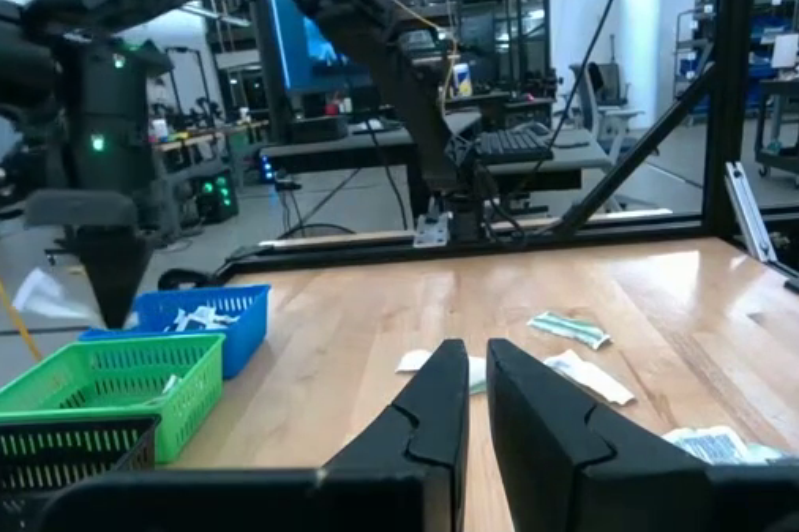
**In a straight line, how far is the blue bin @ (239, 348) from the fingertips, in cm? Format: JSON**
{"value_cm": 42.3}

